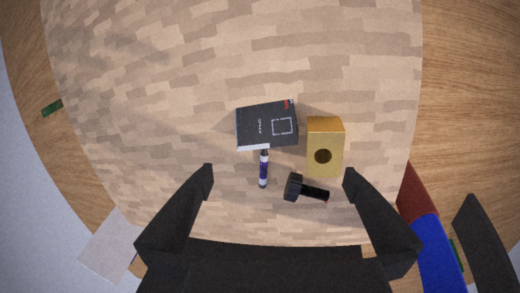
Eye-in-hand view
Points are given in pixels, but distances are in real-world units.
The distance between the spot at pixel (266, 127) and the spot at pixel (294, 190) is 10.6 centimeters.
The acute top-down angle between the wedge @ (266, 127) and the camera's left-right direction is 14 degrees.
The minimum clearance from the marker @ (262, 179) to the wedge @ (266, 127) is 0.4 centimeters.
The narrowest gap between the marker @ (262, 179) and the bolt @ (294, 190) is 3.3 centimeters.
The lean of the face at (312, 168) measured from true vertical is 90 degrees.
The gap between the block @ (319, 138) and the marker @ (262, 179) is 6.0 centimeters.
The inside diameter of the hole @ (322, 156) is 2.4 centimeters.
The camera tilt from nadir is 33 degrees.
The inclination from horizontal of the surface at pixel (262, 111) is 39 degrees.
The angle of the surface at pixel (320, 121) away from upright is 0 degrees.
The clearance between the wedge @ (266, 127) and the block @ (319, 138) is 1.2 centimeters.
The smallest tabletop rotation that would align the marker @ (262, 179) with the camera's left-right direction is 88 degrees.
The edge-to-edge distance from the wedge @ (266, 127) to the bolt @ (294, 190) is 6.3 centimeters.
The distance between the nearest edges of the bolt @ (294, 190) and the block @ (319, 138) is 2.3 centimeters.
